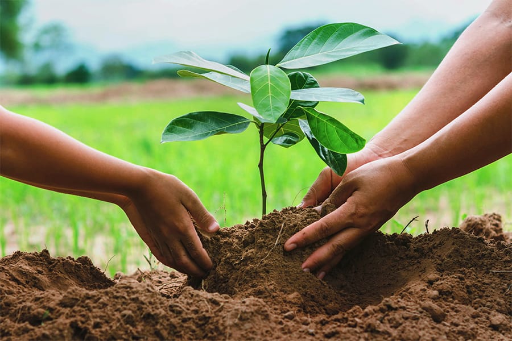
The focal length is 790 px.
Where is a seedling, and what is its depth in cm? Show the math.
Location: (283, 96)
Edge pixels: (165, 127), (397, 43)
Size in the image = sqrt((397 - 165)**2 + (127 - 43)**2) = 247 px
Physical size ~ 29.9 cm
Distance from the camera = focal length * physical size / size in the image = 790 * 29.9 / 247 = 95.6 cm
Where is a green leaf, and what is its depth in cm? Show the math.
Location: (334, 44)
Edge pixels: (277, 65), (393, 38)
Size in the image = sqrt((393 - 277)**2 + (65 - 38)**2) = 119 px
Physical size ~ 14.5 cm
Distance from the camera = focal length * physical size / size in the image = 790 * 14.5 / 119 = 96.3 cm
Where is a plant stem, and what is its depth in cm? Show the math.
Location: (261, 171)
Edge pixels: (261, 124), (263, 214)
Size in the image = sqrt((263 - 261)**2 + (214 - 124)**2) = 90 px
Physical size ~ 11.6 cm
Distance from the camera = focal length * physical size / size in the image = 790 * 11.6 / 90 = 101.8 cm
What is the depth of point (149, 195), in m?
0.924
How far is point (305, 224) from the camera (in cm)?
98.1
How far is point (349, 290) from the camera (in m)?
0.962
